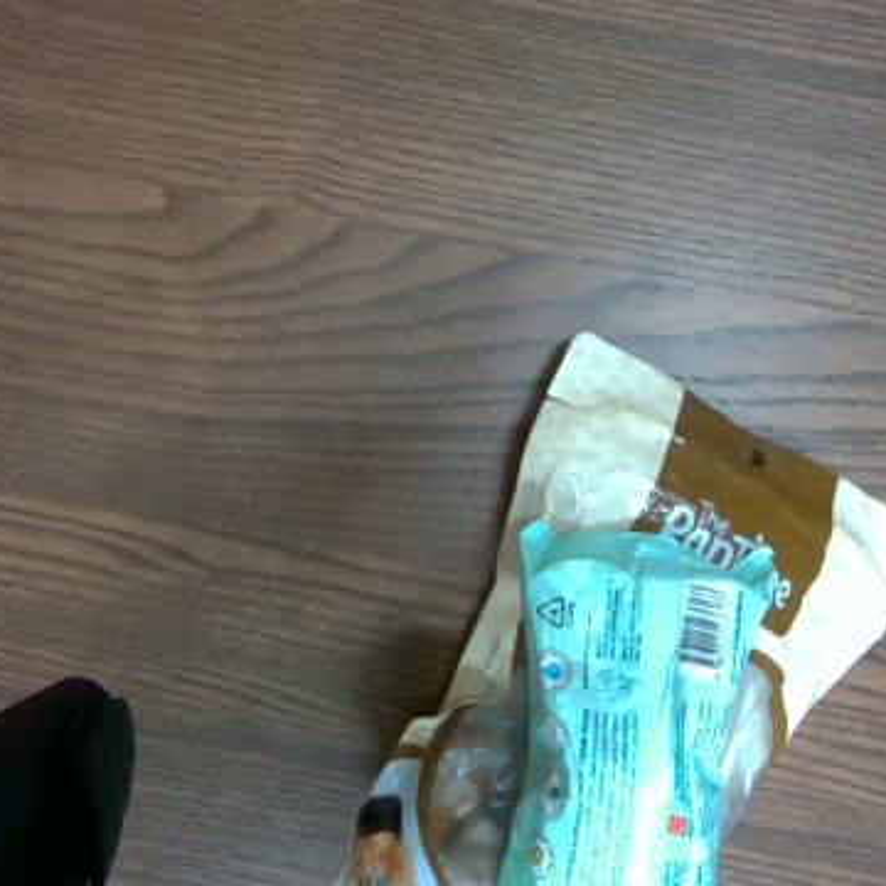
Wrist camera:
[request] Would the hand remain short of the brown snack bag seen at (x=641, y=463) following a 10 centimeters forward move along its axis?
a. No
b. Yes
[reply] b.
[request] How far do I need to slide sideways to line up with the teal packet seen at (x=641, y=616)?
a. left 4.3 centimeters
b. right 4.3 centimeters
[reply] b.
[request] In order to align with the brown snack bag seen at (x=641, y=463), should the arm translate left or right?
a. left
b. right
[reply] b.
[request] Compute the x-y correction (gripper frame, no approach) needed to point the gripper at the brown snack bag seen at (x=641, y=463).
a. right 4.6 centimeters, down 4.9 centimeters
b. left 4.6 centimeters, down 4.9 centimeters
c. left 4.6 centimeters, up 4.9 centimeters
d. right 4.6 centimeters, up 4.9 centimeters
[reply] a.
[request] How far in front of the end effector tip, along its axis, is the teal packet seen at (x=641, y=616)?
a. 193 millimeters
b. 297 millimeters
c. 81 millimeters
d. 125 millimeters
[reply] d.
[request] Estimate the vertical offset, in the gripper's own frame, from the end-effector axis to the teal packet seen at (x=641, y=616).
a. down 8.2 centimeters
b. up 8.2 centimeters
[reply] a.
